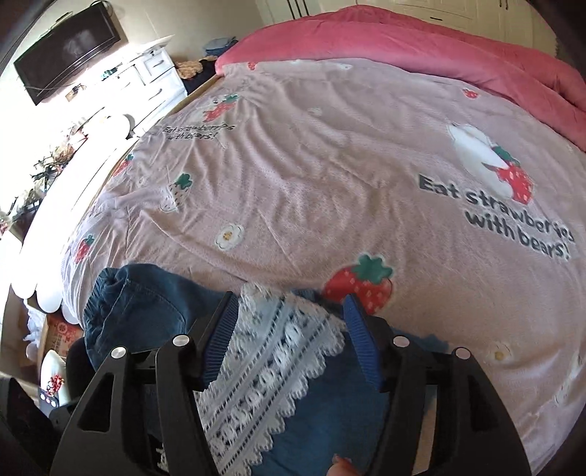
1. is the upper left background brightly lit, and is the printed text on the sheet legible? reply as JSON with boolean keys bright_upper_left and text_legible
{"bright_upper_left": true, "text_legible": true}
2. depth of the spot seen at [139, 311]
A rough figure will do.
About 19 cm.
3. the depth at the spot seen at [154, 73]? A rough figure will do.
About 95 cm.
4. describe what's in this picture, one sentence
Black robot grippers reach over a bed with a pink strawberry-print sheet, where a dark blue garment with white lace trim is lying.
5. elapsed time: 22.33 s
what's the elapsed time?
The elapsed time is 22.33 s.
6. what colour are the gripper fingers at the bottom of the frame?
black
